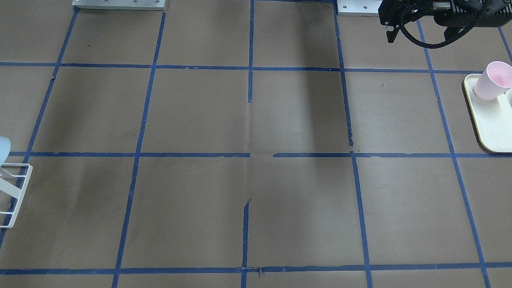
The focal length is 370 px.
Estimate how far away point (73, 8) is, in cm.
103.9
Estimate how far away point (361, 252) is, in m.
0.76
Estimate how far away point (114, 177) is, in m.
0.81
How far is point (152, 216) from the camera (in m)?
0.78
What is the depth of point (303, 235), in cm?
77.0
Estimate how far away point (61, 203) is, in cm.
77.9
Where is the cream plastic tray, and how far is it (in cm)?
(498, 123), 92.2 cm
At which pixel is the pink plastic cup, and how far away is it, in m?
(498, 76), 0.939 m
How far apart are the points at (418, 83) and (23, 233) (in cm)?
95.5
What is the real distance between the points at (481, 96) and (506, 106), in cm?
6.9
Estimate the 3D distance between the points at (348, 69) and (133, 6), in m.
0.62
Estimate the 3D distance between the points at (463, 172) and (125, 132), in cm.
78.4
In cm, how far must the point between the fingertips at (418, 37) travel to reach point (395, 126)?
36.6
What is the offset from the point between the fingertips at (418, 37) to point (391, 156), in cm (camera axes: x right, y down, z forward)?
4.2, 22.9, 28.5
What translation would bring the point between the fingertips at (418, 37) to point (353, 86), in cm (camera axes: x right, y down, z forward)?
-2.9, 6.3, 37.3
